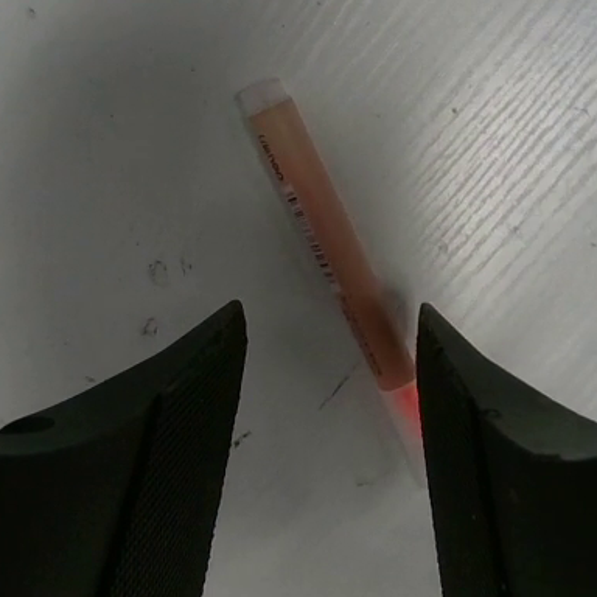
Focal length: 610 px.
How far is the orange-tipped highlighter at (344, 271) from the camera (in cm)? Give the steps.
Actual size ≈ 1.1 cm
Edge pixels: (326, 280), (366, 261)
Size in pixels = √((366 - 326)² + (280 - 261)²) = 44 px
Distance from the camera = focal length × actual size / size in pixels = 610 × 1.1 / 44 = 15.2 cm
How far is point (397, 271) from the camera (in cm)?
15.6
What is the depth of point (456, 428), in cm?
8.8
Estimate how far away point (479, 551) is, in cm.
7.3
